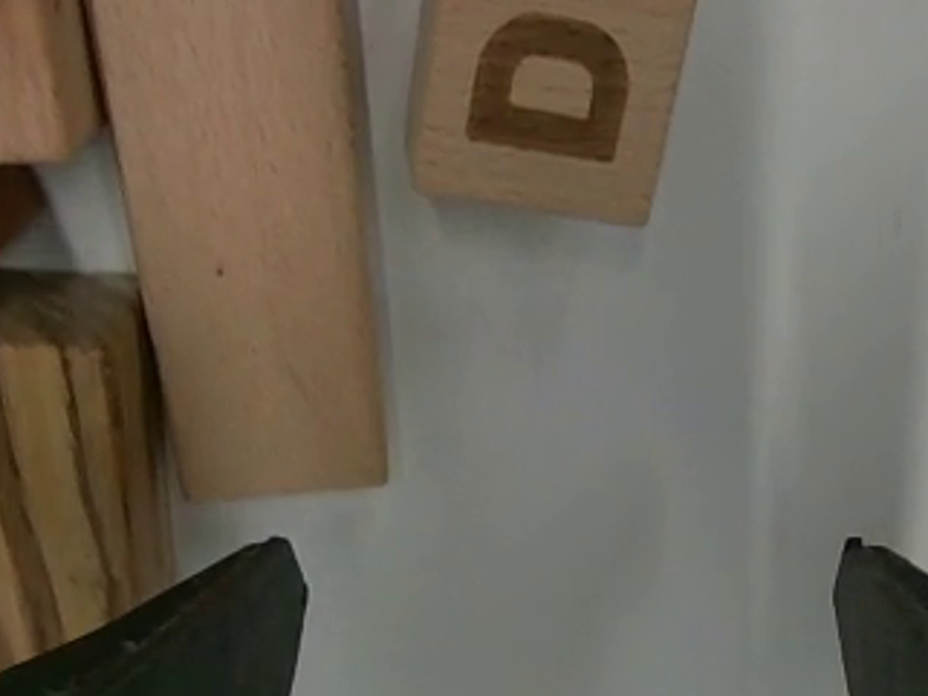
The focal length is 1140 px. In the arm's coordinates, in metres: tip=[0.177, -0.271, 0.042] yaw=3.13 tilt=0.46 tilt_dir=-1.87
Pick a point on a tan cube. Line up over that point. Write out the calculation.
Tan cube: pixel (550, 50)
Where the gripper would land: (537, 445)
Error right in the image ≈ 0.000 m
Error up in the image ≈ 0.065 m
Image right, in the arm's axes = (cos(yaw), sin(yaw)) = (cos(3.13), sin(3.13)) = (-1.000, 0.012)
Image up, in the arm's axes = (-sin(yaw), cos(yaw)) = (-0.012, -1.000)
Move = error right × image right + error up × image up = 0.000 × (-1.000, 0.012) + 0.065 × (-0.012, -1.000) = (-0.001, -0.065) m
Goal = tip + move = (0.177, -0.271) + (-0.001, -0.065) = (0.176, -0.336) m
Length of the move = √((-0.001)² + (-0.065)²) = 0.065 m
Lined up already (within 0.02 m)? 0.065 ≥ 0.02, so no
